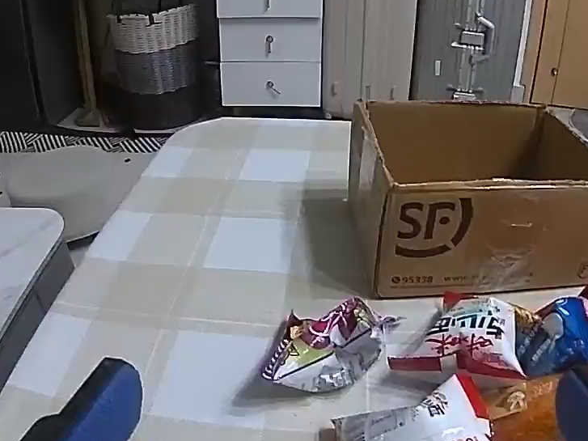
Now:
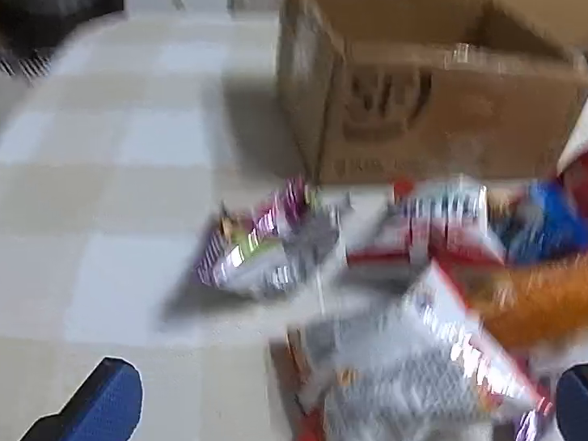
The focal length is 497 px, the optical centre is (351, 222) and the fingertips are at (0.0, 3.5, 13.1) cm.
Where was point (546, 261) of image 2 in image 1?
[558, 371]
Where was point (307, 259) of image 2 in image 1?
[355, 365]
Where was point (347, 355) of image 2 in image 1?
out of view
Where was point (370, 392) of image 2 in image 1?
out of view
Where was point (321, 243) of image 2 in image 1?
[366, 353]
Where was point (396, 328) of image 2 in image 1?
[410, 428]
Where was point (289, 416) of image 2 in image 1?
out of view
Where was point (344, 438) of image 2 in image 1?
out of view
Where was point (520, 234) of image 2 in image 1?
[544, 344]
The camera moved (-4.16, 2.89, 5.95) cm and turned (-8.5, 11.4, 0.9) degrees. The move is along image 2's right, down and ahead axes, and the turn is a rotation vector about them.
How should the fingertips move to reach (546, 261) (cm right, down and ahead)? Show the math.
Same point in image 1: (558, 371)
Lens distortion: too large to triangulate
Depth by eye ≈ 29.3 cm
Right of the camera ≈ 12.2 cm
Down from the camera ≈ 2.4 cm
Offset = (right, down, depth) − fingertips = (12.2, 2.4, 29.3) − (0.0, 3.5, 13.1) = (12.2, -1.1, 16.2) cm
Would closing now pinch that exact spot? no
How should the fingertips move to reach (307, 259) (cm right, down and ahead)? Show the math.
Same point in image 1: (355, 365)
Lens distortion: small
Without the rotation = (355, 365) rotated by (8.5, -11.4, -0.9) degrees = (258, 290)
Parallax in x = 258 − 307 = -49 px
Pixels from centre = 258 − 351 = -93 px
Depth = (focal length × move right − pixels from centre × move ahead) ÷ parallax = (497 × (-4.16) − (-93) × 5.95) ÷ (-49) = (-2067.52 − (-553.35)) ÷ (-49) = -1514.17 ÷ (-49) = 30.9 cm
Right of the camera = (x − centre x) × depth ÷ focal length = (307 − 351) × 30.9 ÷ 497 = -2.7 cm
Down from the camera = (y − centre y) × depth ÷ focal length = (259 − 222) × 30.9 ÷ 497 = 2.3 cm
Offset = (right, down, depth) − fingertips = (-2.7, 2.3, 30.9) − (0.0, 3.5, 13.1) = (-2.7, -1.2, 17.8) cm
Would closing now pinch that exact spot? no
